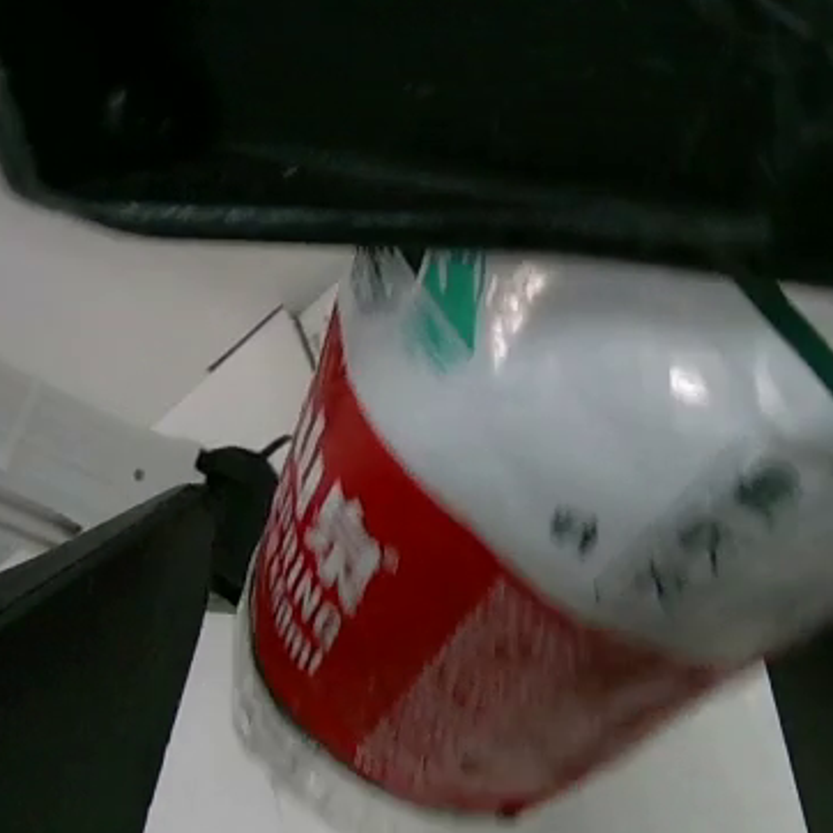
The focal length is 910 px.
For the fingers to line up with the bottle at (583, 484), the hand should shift 1.2 centimeters to the right.
